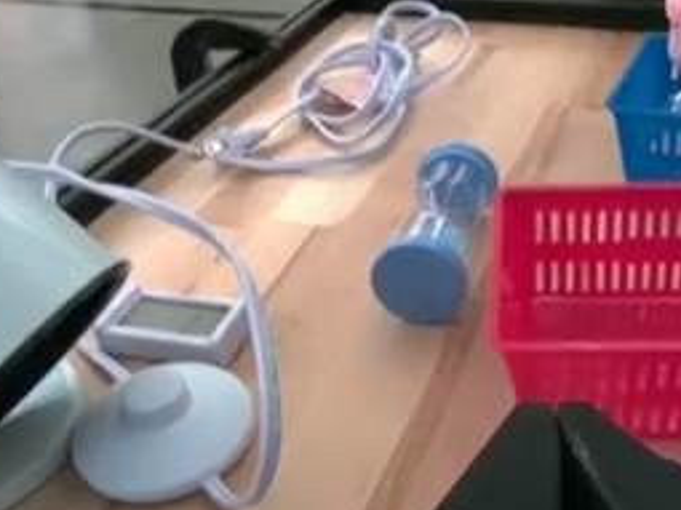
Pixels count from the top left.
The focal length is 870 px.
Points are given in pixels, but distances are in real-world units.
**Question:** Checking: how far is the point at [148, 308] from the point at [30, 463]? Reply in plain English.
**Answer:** Looks like 0.093 m.

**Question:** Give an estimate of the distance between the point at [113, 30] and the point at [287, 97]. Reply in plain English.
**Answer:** ~2.861 m

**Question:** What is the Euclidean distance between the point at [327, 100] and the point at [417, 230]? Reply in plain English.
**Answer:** They're about 0.234 m apart.

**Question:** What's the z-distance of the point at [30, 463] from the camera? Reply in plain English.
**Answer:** 0.349 m, roughly.

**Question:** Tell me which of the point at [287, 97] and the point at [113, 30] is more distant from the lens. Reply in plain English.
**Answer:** Farther: the point at [113, 30]

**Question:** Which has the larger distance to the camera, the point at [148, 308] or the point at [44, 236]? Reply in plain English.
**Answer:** My answer is the point at [148, 308].

